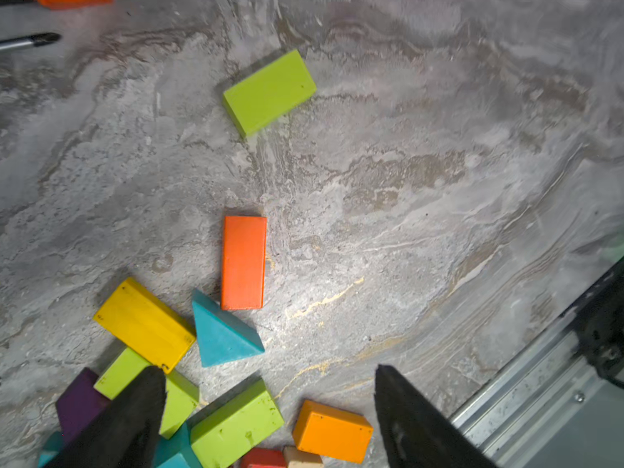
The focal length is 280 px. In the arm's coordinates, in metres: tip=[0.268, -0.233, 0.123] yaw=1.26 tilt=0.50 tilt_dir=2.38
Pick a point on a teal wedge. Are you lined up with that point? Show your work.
Teal wedge: at (224, 334)
Going straight down, the gripper lands at: (238, 301)
Error right in the picture ≈ -0.011 m
Error up in the picture ≈ -0.015 m
Picture right, in the arm's axes = (cos(yaw), sin(yaw)) = (cos(1.26), sin(1.26)) = (0.306, 0.952)
Picture up, in the arm's axes = (-sin(yaw), cos(yaw)) = (-0.952, 0.306)
Move = error right × picture right + error up × picture up = -0.011 × (0.306, 0.952) + (-0.015) × (-0.952, 0.306) = (0.011, -0.015) m
Target = tip + move = (0.268, -0.233) + (0.011, -0.015) = (0.279, -0.248) m
Distance to move = √(0.011² + (-0.015)²) = 0.019 m
Lined up (within 0.02 m)? 0.019 < 0.02, so yes
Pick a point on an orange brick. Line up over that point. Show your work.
Orange brick: at (243, 263)
Going straight down, the gripper lands at: (238, 301)
Error right in the picture ≈ 0.003 m
Error up in the picture ≈ 0.024 m
Picture right, in the arm's axes = (cos(yaw), sin(yaw)) = (cos(1.26), sin(1.26)) = (0.306, 0.952)
Picture up, in the arm's axes = (-sin(yaw), cos(yaw)) = (-0.952, 0.306)
Move = error right × picture right + error up × picture up = 0.003 × (0.306, 0.952) + 0.024 × (-0.952, 0.306) = (-0.022, 0.010) m
Target = tip + move = (0.268, -0.233) + (-0.022, 0.010) = (0.246, -0.223) m
Distance to move = √((-0.022)² + 0.010²) = 0.024 m
Already lined up (within 0.02 m)? 0.024 ≥ 0.02, so no
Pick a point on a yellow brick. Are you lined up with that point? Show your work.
Yellow brick: at (145, 324)
Going straight down, the gripper lands at: (238, 301)
Error right in the picture ≈ -0.061 m
Error up in the picture ≈ -0.011 m
Picture right, in the arm's axes = (cos(yaw), sin(yaw)) = (cos(1.26), sin(1.26)) = (0.306, 0.952)
Picture up, in the arm's axes = (-sin(yaw), cos(yaw)) = (-0.952, 0.306)
Move = error right × picture right + error up × picture up = -0.061 × (0.306, 0.952) + (-0.011) × (-0.952, 0.306) = (-0.008, -0.061) m
Target = tip + move = (0.268, -0.233) + (-0.008, -0.061) = (0.260, -0.294) m
Distance to move = √((-0.008)² + (-0.061)²) = 0.062 m
Lined up (within 0.02 m)? 0.062 ≥ 0.02, so no
